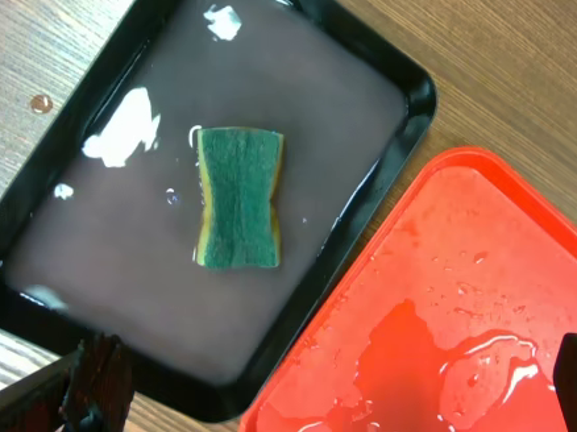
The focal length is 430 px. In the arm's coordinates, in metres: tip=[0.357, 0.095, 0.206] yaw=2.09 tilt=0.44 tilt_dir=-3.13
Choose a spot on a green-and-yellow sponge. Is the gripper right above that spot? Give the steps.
Green-and-yellow sponge: pixel (241, 152)
Where the gripper would land: (275, 235)
Error right in the image ≈ -0.021 m
Error up in the image ≈ 0.054 m
Image right, in the arm's axes = (cos(yaw), sin(yaw)) = (cos(2.09), sin(2.09)) = (-0.496, 0.868)
Image up, in the arm's axes = (-sin(yaw), cos(yaw)) = (-0.868, -0.496)
Move = error right * image right + error up * image up = -0.021 * (-0.496, 0.868) + 0.054 * (-0.868, -0.496) = (-0.036, -0.045) m
New position = tip + move = (0.357, 0.095) + (-0.036, -0.045) = (0.321, 0.050) m
Distance to move = sqrt((-0.036)^2 + (-0.045)^2) = 0.058 m
Lined up (within 0.02 m)? 0.058 >= 0.02, so no
